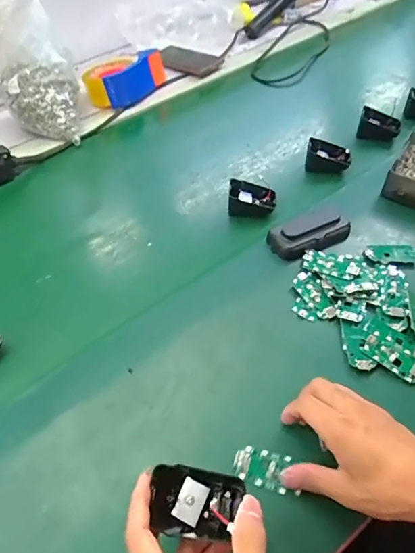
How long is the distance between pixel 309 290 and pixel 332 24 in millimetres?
930

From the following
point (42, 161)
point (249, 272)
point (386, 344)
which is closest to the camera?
point (386, 344)

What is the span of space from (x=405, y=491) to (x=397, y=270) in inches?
10.81

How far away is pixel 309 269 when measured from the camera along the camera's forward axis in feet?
1.687

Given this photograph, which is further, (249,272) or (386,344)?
(249,272)

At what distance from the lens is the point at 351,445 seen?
0.331 metres

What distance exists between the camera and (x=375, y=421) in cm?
34.8

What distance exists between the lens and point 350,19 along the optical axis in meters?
1.079

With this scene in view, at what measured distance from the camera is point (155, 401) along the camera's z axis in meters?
0.432

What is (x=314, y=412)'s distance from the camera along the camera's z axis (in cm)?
36.4

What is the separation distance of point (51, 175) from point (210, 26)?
0.595 m

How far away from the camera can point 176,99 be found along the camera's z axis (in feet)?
2.750

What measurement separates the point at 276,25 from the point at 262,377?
940 millimetres

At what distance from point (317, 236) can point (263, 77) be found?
0.507m

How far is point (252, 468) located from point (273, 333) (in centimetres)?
14.9

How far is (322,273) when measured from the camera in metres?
0.507

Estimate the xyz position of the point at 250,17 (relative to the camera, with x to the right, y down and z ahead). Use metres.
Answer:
(0.101, -0.612, 0.991)

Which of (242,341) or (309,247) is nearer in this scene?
(242,341)

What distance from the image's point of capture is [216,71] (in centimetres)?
89.2

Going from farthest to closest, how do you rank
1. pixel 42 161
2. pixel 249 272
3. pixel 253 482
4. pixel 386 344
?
pixel 42 161, pixel 249 272, pixel 386 344, pixel 253 482

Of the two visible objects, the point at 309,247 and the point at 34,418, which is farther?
the point at 309,247

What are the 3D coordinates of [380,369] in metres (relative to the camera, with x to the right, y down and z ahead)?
(0.182, 0.098, 0.441)

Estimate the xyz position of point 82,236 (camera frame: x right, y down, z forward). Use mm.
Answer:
(-214, -68, 721)
